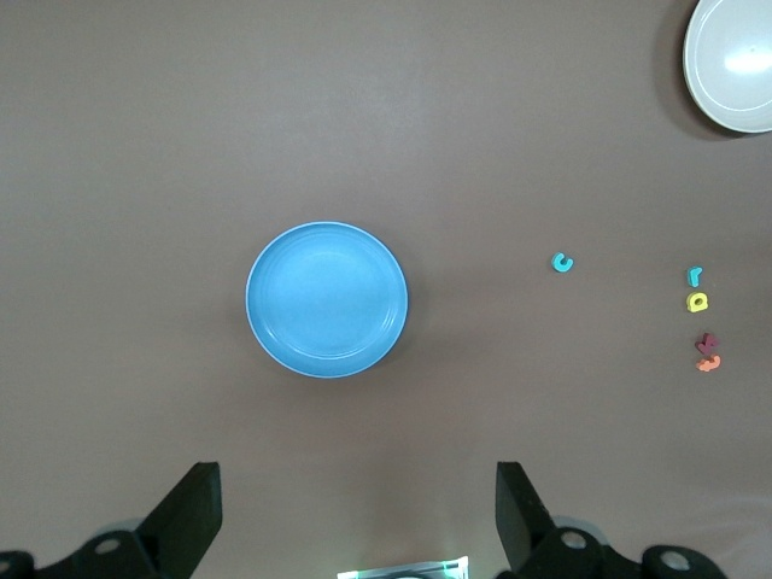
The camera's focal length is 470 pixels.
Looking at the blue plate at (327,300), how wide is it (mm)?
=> 202 millimeters
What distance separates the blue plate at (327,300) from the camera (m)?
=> 0.598 meters
